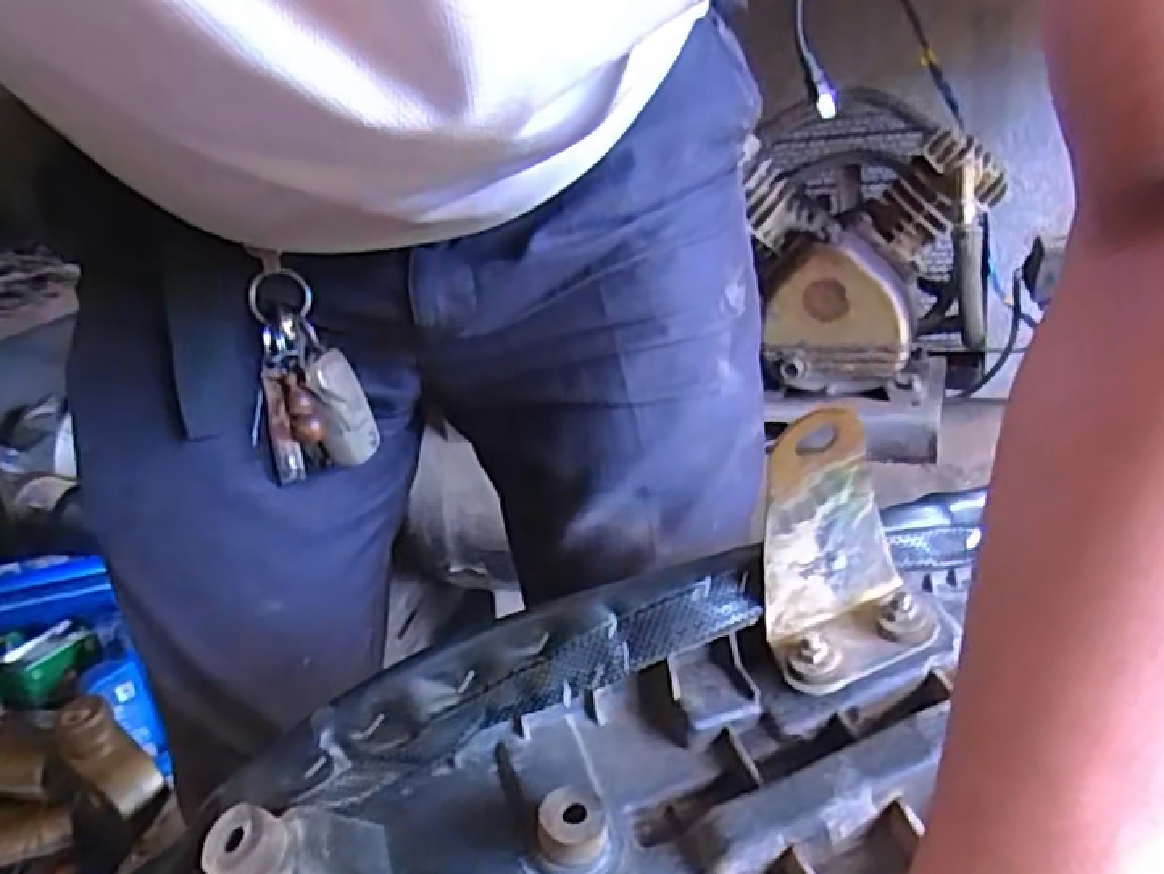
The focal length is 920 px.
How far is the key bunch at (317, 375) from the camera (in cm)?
50.1
